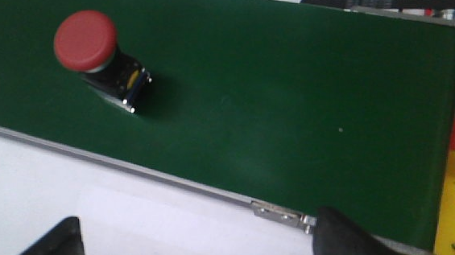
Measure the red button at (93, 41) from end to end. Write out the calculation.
Real size ≈ 3.7 cm
Edge pixels: (54, 41), (116, 41)
Size in pixels = 116 − 54 = 62 px
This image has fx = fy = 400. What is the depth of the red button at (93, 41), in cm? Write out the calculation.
Depth = focal length × real size / size in pixels = 400 × 3.7 / 62 = 23.9 cm
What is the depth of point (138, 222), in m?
0.343
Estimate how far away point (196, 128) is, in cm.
28.4
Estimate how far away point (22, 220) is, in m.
0.362
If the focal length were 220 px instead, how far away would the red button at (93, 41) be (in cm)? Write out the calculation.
Depth = focal length × real size / size in pixels = 220 × 3.7 / 62 = 13.1 cm
